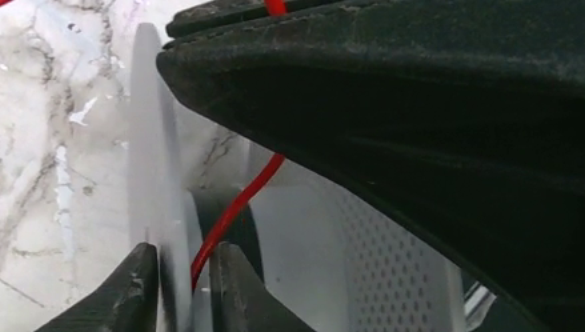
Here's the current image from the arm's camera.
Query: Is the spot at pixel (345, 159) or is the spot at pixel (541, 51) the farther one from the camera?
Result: spot at pixel (345, 159)
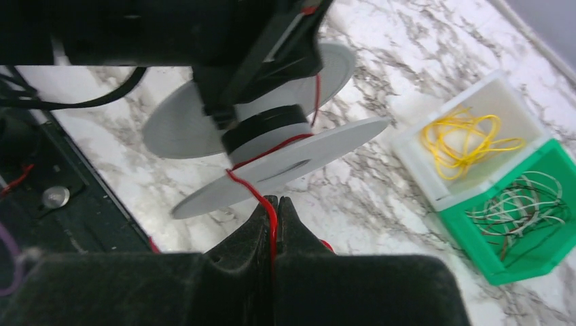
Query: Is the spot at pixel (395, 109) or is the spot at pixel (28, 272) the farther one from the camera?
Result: spot at pixel (395, 109)
